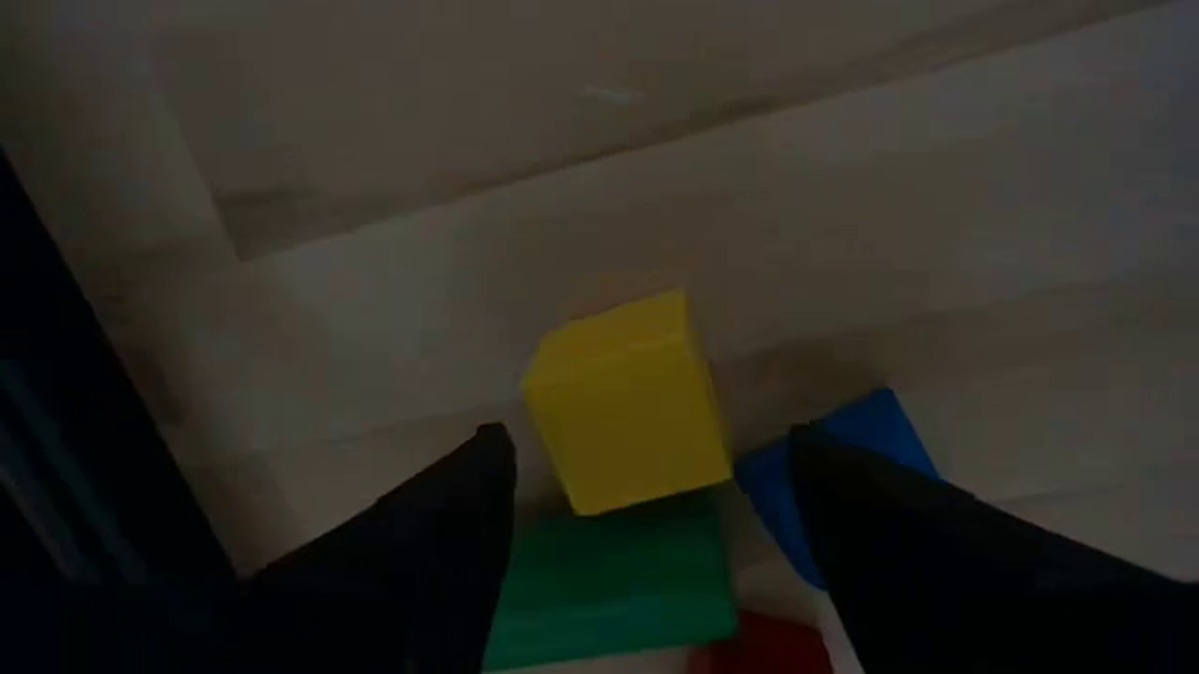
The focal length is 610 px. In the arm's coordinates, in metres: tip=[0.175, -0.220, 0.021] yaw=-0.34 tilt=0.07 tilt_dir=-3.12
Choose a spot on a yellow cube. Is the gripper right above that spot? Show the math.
Yellow cube: pixel (619, 382)
Where the gripper would land: (660, 449)
Error right in the picture: about -0.008 m
Error up in the picture: about 0.015 m
Picture right, in the arm's axes = (cos(yaw), sin(yaw)) = (cos(-0.34), sin(-0.34)) = (0.943, -0.333)
Picture up, in the arm's axes = (-sin(yaw), cos(yaw)) = (0.333, 0.943)
Move = error right * picture right + error up * picture up = -0.008 * (0.943, -0.333) + 0.015 * (0.333, 0.943) = (-0.003, 0.017) m
Target = tip + move = (0.175, -0.220) + (-0.003, 0.017) = (0.172, -0.203) m
Distance to move = sqrt((-0.003)^2 + 0.017^2) = 0.017 m
Lined up (within 0.02 m)? 0.017 < 0.02, so yes
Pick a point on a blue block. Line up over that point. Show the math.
Blue block: pixel (868, 424)
Where the gripper would land: (660, 449)
Error right in the picture: about 0.041 m
Error up in the picture: about 0.000 m
Picture right, in the arm's axes = (cos(yaw), sin(yaw)) = (cos(-0.34), sin(-0.34)) = (0.943, -0.333)
Picture up, in the arm's axes = (-sin(yaw), cos(yaw)) = (0.333, 0.943)
Move = error right * picture right + error up * picture up = 0.041 * (0.943, -0.333) + 0.000 * (0.333, 0.943) = (0.039, -0.014) m
Target = tip + move = (0.175, -0.220) + (0.039, -0.014) = (0.214, -0.234) m
Distance to move = sqrt(0.039^2 + (-0.014)^2) = 0.041 m
Lined up before the move (within 0.02 m)? 0.041 >= 0.02, so no
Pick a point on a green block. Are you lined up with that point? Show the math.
Green block: pixel (619, 588)
Where the gripper would land: (660, 449)
Error right in the picture: about -0.007 m
Error up in the picture: about -0.030 m
Picture right, in the arm's axes = (cos(yaw), sin(yaw)) = (cos(-0.34), sin(-0.34)) = (0.943, -0.333)
Picture up, in the arm's axes = (-sin(yaw), cos(yaw)) = (0.333, 0.943)
Move = error right * picture right + error up * picture up = -0.007 * (0.943, -0.333) + (-0.030) * (0.333, 0.943) = (-0.017, -0.026) m
Target = tip + move = (0.175, -0.220) + (-0.017, -0.026) = (0.158, -0.246) m
Distance to move = sqrt((-0.017)^2 + (-0.026)^2) = 0.031 m
Lined up (within 0.02 m)? 0.031 >= 0.02, so no
